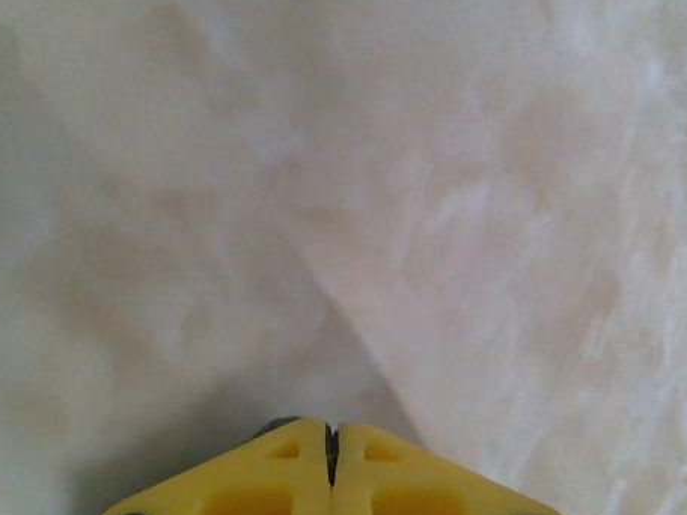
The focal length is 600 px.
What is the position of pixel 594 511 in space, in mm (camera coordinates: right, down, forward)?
(92, 93, 222)

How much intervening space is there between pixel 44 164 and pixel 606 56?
0.148 m

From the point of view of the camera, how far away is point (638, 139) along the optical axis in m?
0.184

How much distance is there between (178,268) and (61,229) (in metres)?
0.021

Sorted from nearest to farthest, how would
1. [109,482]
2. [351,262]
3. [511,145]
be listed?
[109,482], [351,262], [511,145]

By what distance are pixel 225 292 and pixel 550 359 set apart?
0.371 feet

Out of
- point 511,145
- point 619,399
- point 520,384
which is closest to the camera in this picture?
point 511,145

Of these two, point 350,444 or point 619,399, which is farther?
point 619,399

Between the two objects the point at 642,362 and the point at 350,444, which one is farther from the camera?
the point at 642,362

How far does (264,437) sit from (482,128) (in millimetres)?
93

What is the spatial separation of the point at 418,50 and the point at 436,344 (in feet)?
0.232

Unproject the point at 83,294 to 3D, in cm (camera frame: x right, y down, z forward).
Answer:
(-4.3, 0.6, 9.7)

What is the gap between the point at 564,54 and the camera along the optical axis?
154 millimetres

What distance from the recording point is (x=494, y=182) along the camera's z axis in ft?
0.491

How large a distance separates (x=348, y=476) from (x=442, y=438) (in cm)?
9.3

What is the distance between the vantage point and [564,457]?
0.657 feet

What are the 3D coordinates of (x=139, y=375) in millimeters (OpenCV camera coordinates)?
(-37, 21, 106)

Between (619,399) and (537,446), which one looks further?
(619,399)

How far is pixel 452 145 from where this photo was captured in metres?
0.138

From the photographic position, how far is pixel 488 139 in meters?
0.145

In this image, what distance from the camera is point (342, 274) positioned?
128 mm

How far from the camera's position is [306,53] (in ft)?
0.363

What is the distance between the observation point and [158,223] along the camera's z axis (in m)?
0.102
